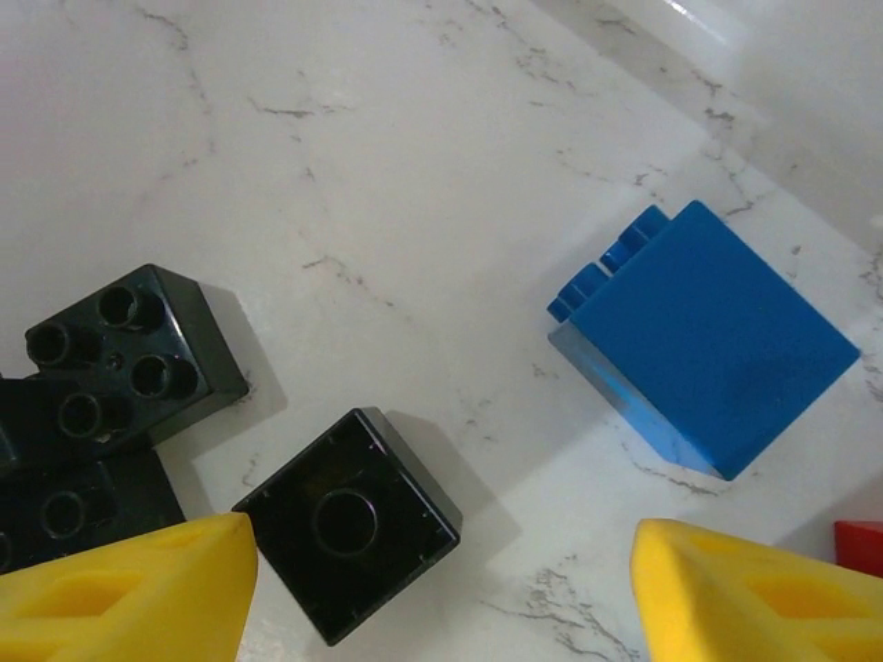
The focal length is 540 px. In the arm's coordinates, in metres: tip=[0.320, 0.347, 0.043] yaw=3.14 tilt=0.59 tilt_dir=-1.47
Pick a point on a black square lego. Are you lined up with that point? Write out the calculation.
Black square lego: at (353, 517)
Where the gripper would land: (449, 531)
Gap right in the image ~ -0.018 m
Gap up in the image ~ 0.002 m
Image right, in the arm's axes = (cos(yaw), sin(yaw)) = (cos(3.14), sin(3.14)) = (-1.000, 0.002)
Image up, in the arm's axes = (-sin(yaw), cos(yaw)) = (-0.002, -1.000)
Move = gap right * image right + gap up * image up = -0.018 * (-1.000, 0.002) + 0.002 * (-0.002, -1.000) = (0.018, -0.002) m
New position = tip + move = (0.320, 0.347) + (0.018, -0.002) = (0.338, 0.345) m
Distance to move = sqrt(0.018**2 + (-0.002)**2) = 0.018 m
Lined up (within 0.02 m)? 0.018 < 0.02, so yes
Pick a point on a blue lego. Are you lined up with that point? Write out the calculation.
Blue lego: at (691, 334)
Where the gripper would land: (449, 531)
Gap right in the image ~ 0.043 m
Gap up in the image ~ 0.036 m
Image right, in the arm's axes = (cos(yaw), sin(yaw)) = (cos(3.14), sin(3.14)) = (-1.000, 0.002)
Image up, in the arm's axes = (-sin(yaw), cos(yaw)) = (-0.002, -1.000)
Move = gap right * image right + gap up * image up = 0.043 * (-1.000, 0.002) + 0.036 * (-0.002, -1.000) = (-0.043, -0.036) m
New position = tip + move = (0.320, 0.347) + (-0.043, -0.036) = (0.277, 0.311) m
Distance to move = sqrt((-0.043)**2 + (-0.036)**2) = 0.056 m
Lined up (within 0.02 m)? 0.056 >= 0.02, so no
